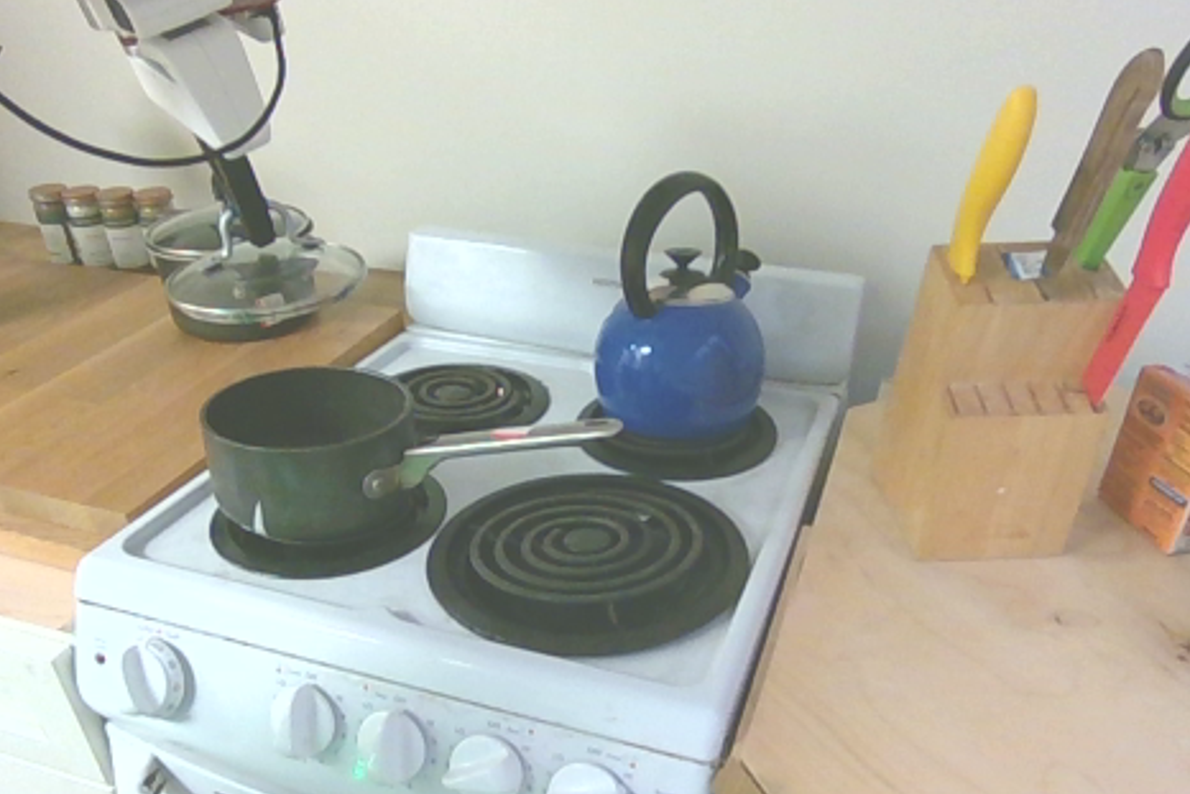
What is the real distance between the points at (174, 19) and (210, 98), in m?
0.046
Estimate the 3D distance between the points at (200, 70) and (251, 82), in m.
0.031
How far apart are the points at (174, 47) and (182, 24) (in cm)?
1.7
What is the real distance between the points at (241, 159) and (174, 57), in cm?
12.3
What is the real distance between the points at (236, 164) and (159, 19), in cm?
13.6
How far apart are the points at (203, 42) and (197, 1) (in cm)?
2.2
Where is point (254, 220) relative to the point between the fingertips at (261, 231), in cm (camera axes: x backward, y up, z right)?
1.7, 0.3, 0.0
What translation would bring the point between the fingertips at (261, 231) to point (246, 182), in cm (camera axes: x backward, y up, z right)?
3.9, 2.4, 0.1
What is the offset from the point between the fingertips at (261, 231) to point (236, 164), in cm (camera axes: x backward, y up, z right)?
5.2, 3.2, -0.2
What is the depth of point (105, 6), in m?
0.612
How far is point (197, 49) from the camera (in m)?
0.605
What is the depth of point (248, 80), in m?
0.625
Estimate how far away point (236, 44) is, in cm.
61.4
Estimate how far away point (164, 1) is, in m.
0.589
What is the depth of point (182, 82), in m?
0.609
